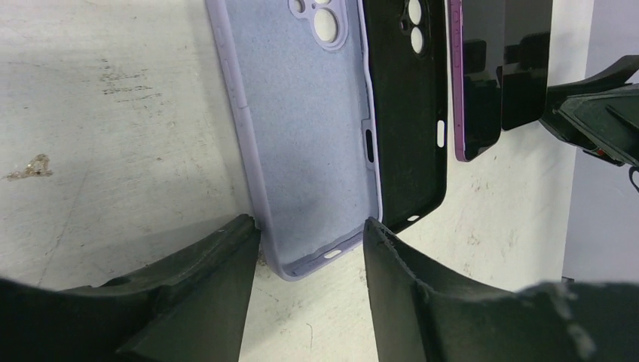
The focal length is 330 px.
Is the lilac phone case near (298, 78) positioned less than 1 in from the arm's fingertips? (Y/N)
N
